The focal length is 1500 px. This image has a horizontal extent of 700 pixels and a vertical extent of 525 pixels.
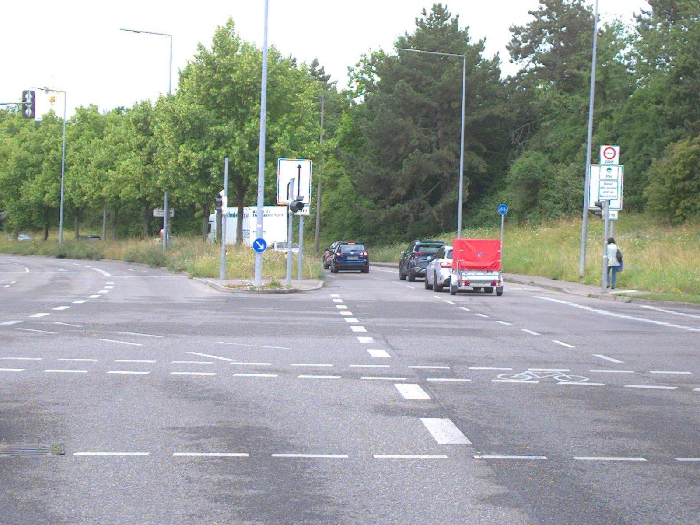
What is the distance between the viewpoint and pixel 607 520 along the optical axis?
824 cm

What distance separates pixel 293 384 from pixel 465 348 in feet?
22.2

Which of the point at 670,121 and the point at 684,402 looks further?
the point at 670,121

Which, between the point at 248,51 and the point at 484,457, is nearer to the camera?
the point at 484,457

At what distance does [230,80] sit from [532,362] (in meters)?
44.9

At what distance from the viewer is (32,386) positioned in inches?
580

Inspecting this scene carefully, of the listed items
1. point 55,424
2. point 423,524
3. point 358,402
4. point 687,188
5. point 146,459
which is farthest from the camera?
point 687,188

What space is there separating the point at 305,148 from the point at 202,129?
4.34 m

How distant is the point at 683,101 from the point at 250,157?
27130mm

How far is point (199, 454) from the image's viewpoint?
10580 mm

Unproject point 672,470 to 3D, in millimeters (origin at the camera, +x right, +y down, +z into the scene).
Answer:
(2124, 1364, 9934)

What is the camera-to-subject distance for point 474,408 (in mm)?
13395

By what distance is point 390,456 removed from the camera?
411 inches

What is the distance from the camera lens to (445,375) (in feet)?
55.3

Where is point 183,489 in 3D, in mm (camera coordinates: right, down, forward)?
(-1004, 1361, 9039)

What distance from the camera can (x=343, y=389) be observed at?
49.0 feet

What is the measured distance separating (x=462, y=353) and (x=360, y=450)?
10.0m

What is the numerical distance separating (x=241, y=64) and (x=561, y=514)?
54992mm

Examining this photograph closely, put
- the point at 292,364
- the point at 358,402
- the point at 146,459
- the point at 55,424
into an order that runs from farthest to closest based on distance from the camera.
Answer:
1. the point at 292,364
2. the point at 358,402
3. the point at 55,424
4. the point at 146,459

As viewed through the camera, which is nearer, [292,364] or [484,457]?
[484,457]

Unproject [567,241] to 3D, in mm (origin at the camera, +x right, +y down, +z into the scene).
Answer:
(11024, -1082, 76272)

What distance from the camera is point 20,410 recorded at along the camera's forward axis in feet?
40.9

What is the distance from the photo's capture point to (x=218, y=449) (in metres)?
10.6
